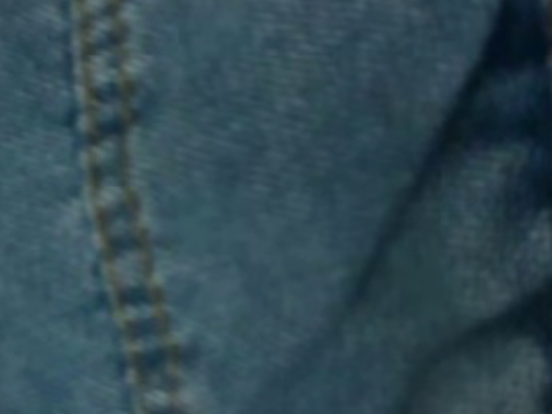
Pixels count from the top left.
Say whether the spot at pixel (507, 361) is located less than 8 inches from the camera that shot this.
Yes.
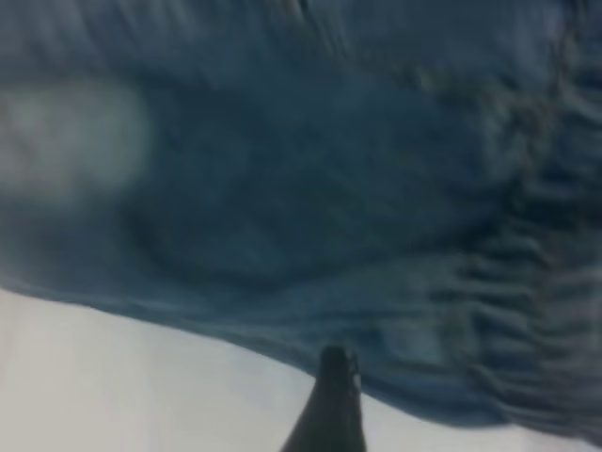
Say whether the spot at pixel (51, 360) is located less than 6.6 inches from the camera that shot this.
No.
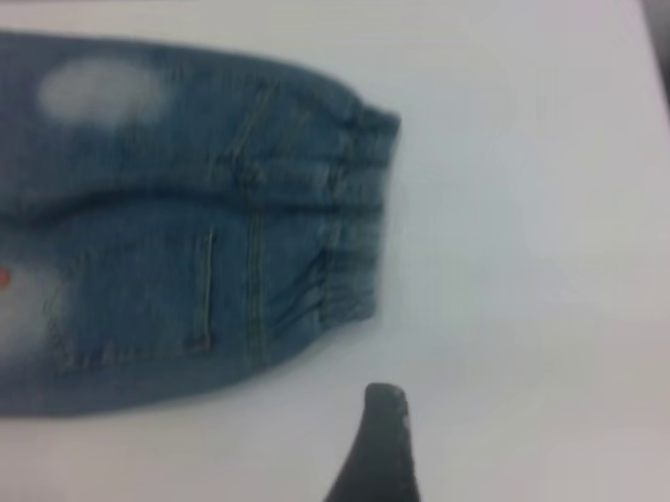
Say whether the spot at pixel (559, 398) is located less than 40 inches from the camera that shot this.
Yes.
